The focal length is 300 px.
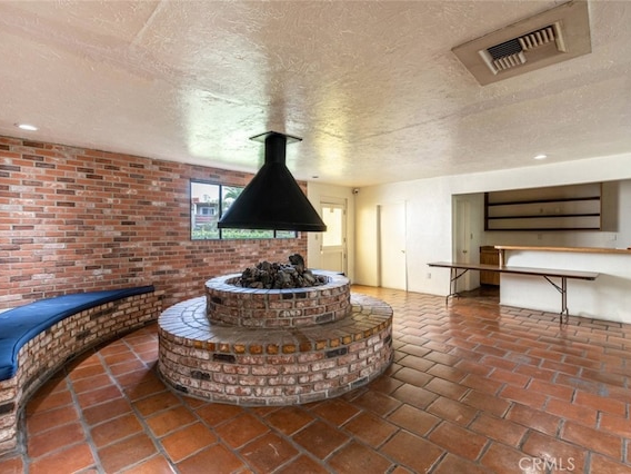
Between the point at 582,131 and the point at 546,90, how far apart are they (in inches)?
55.3

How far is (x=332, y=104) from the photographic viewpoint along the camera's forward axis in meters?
2.37

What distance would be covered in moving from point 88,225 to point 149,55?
2.75m

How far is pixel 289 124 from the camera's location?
9.22ft

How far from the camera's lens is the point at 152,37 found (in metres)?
1.51

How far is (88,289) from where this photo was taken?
3.56 m

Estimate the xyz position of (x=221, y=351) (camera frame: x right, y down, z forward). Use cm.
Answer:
(-69, 83, 221)

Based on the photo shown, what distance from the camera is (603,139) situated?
344cm

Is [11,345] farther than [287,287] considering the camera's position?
No

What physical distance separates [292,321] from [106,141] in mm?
2857

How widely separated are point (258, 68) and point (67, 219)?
3077 millimetres

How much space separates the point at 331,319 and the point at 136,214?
2965mm

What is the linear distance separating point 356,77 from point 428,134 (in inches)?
58.9

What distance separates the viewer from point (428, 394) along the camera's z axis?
232 cm

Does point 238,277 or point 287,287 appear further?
point 238,277

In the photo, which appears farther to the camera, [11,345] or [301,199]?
[301,199]

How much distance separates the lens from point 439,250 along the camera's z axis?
233 inches

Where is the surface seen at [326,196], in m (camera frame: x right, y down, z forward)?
(0.22, -0.87, 6.56)

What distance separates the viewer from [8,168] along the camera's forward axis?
3049 millimetres

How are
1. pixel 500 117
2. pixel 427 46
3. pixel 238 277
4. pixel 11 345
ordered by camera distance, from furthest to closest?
pixel 238 277 > pixel 500 117 > pixel 11 345 > pixel 427 46

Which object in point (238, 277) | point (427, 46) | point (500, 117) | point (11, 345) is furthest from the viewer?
point (238, 277)

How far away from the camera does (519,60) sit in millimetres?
1756

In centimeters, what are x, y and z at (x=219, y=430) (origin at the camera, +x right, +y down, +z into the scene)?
(-61, 121, 190)
